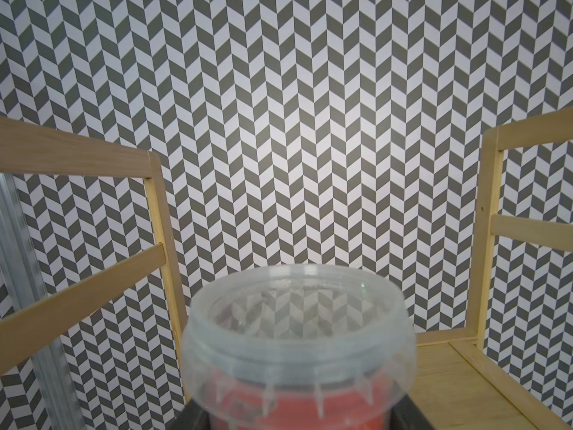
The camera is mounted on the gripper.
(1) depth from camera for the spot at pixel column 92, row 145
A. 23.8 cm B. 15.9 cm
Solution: B. 15.9 cm
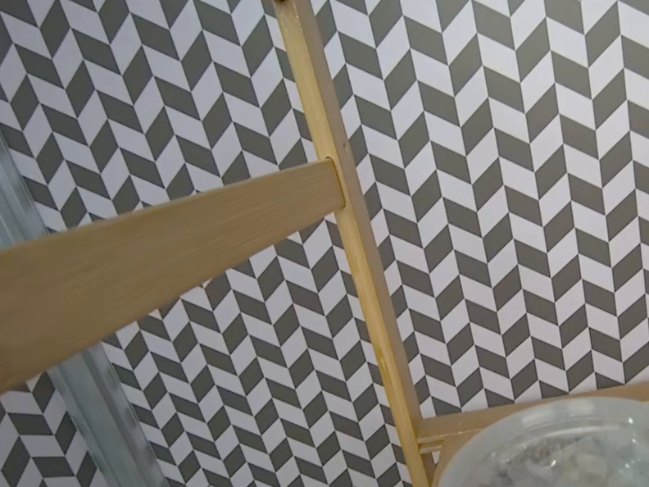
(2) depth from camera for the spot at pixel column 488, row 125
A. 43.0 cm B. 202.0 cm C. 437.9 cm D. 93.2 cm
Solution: A. 43.0 cm
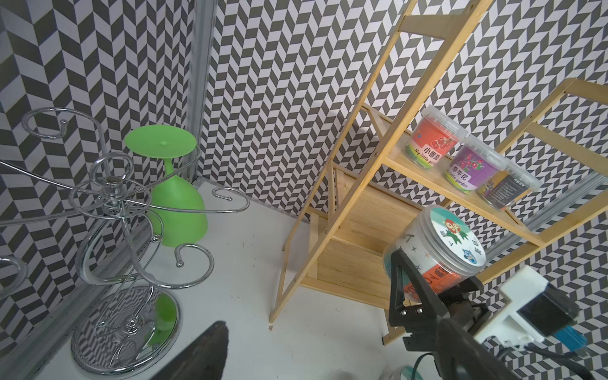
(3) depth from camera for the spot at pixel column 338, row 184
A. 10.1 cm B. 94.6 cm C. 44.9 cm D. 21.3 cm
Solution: C. 44.9 cm
